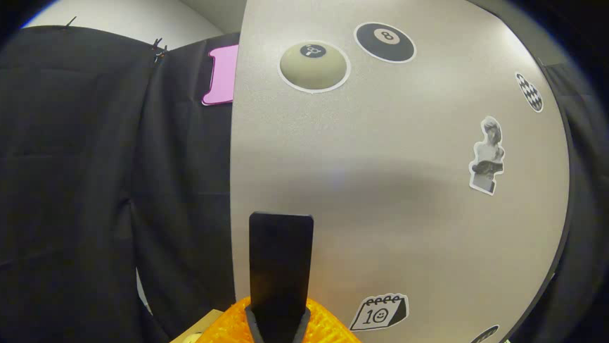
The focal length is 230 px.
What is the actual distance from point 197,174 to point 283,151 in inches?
12.58

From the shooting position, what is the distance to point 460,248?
0.455ft

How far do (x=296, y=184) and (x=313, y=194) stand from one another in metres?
0.013

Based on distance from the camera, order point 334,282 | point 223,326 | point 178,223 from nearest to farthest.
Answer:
1. point 223,326
2. point 334,282
3. point 178,223

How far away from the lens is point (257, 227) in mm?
106

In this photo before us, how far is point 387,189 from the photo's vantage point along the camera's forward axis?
0.147 m

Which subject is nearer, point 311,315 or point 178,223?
point 311,315

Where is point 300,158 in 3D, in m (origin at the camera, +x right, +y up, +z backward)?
(-0.002, 0.010, -0.151)

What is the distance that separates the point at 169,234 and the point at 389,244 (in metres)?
0.436

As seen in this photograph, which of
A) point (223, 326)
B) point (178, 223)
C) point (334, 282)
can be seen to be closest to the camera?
point (223, 326)

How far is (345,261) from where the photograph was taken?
0.477 ft

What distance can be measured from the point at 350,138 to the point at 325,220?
65mm

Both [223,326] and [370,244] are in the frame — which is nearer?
[223,326]

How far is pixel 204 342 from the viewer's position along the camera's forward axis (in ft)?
0.214

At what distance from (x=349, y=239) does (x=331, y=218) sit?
0.070ft

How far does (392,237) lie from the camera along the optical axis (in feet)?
0.473

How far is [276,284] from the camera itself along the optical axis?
10.3 centimetres

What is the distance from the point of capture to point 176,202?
15.96 inches

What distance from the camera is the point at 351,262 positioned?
0.145 metres

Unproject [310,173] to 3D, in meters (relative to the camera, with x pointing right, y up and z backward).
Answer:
(0.004, -0.002, -0.150)

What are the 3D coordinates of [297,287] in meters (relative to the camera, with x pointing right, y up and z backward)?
(-0.002, -0.068, -0.103)

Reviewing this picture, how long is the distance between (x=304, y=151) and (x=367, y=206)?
0.059m

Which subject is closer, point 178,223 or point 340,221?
point 340,221
